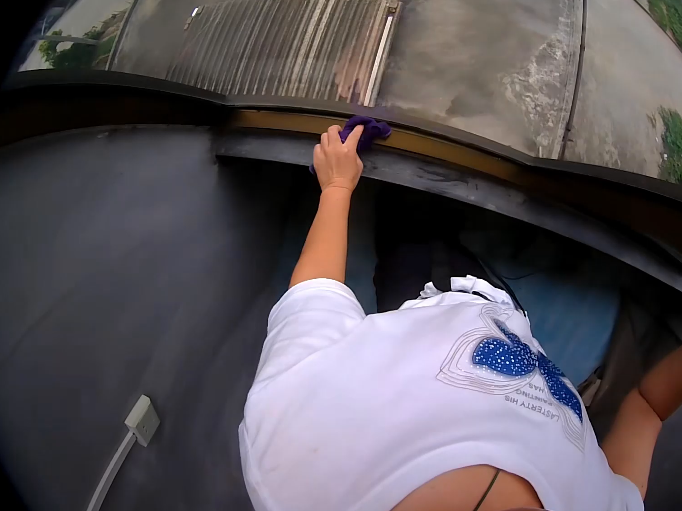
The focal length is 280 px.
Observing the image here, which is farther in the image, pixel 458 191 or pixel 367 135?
pixel 458 191

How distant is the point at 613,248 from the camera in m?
0.535

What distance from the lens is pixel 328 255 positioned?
1.278 feet

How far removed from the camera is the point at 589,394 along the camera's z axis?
1513 millimetres

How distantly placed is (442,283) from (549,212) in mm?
387

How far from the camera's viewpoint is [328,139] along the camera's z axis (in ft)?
1.535

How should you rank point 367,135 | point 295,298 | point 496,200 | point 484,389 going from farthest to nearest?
point 496,200, point 367,135, point 295,298, point 484,389

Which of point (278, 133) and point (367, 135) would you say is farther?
point (278, 133)

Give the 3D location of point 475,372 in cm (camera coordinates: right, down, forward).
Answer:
(10.8, 9.7, 19.6)

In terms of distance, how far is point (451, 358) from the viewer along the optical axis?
0.208 metres

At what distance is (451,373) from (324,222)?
0.294m

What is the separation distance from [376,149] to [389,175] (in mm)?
65

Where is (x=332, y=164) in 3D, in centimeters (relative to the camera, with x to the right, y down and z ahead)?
(-1.7, -15.9, 47.4)

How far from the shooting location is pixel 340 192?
466mm

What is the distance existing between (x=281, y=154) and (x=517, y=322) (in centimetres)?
56.3

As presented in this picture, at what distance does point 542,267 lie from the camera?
4.067 ft

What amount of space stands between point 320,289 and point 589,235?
728mm

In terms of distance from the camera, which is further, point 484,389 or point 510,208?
point 510,208

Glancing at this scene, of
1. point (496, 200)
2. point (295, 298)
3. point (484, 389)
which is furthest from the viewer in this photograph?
point (496, 200)

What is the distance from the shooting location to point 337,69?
3.788 meters

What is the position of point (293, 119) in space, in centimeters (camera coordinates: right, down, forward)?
(-10.7, -28.2, 52.6)

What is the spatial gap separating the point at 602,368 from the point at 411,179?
2.438 m

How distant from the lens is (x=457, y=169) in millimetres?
541
